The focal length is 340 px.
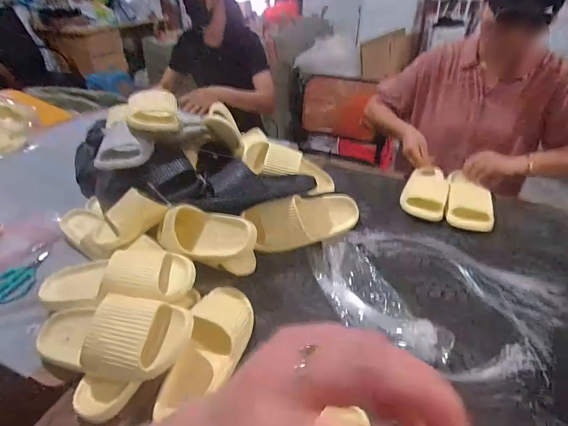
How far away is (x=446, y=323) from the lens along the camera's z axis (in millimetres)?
604

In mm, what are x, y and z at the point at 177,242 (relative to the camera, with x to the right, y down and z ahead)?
(-199, 55, 633)

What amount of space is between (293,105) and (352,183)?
187.6cm

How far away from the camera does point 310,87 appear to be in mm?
2090

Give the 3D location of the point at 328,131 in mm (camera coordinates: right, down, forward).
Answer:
(287, -529, 2222)

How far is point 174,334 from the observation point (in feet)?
1.623

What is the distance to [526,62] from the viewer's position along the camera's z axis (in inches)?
33.31

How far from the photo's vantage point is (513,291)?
65.7cm

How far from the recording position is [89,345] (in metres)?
0.465

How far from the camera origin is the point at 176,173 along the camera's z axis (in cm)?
74.2

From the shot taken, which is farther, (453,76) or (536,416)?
(453,76)

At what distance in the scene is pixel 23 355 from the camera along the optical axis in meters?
0.675

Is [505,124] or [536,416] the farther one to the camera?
[505,124]

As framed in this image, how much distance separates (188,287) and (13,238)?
53.7 cm

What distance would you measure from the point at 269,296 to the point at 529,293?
51.0cm

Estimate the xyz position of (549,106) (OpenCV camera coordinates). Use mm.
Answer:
(722, -289, 926)

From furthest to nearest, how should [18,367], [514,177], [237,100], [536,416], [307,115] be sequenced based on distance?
[307,115] → [237,100] → [514,177] → [18,367] → [536,416]

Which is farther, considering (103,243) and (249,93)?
(249,93)

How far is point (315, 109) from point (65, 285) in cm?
181.2

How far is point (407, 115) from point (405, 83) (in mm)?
101

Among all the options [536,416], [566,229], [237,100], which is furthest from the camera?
[237,100]

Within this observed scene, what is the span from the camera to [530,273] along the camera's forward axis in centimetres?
69.6

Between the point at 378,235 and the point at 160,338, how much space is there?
0.504 meters
